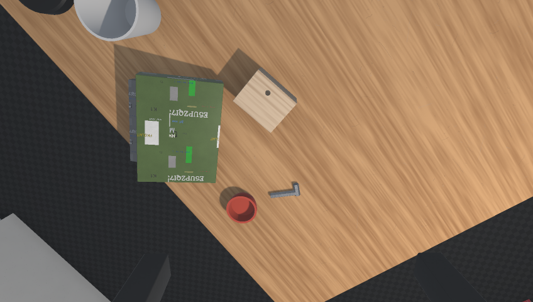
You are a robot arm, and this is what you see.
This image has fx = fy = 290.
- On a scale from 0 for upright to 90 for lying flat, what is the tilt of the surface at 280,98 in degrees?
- About 90 deg.
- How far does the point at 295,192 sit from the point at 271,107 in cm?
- About 15.8 centimetres.
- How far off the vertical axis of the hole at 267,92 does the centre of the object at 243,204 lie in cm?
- About 20.1 centimetres.
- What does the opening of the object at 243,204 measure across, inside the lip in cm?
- About 4.4 centimetres.
